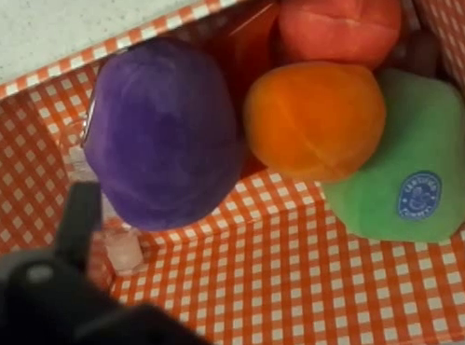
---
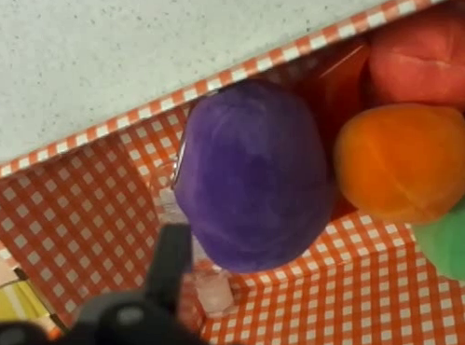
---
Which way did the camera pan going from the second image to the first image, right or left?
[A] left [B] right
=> B
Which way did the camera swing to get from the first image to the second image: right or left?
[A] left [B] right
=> A
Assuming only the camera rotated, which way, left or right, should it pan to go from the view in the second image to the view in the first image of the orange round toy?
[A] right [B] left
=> A
